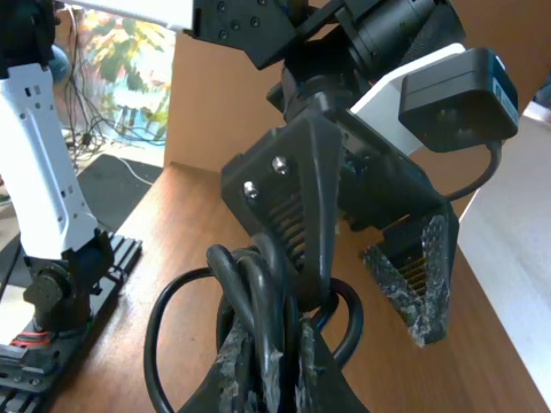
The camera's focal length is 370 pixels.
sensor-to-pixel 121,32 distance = 235.9 centimetres
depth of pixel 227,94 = 88.9 centimetres
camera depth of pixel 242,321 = 8.3 centimetres
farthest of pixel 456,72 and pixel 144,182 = Pixel 144,182
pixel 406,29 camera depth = 22.5 centimetres
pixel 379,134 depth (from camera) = 20.4 centimetres
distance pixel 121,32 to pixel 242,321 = 271.6 centimetres
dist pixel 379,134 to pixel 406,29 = 7.6 centimetres
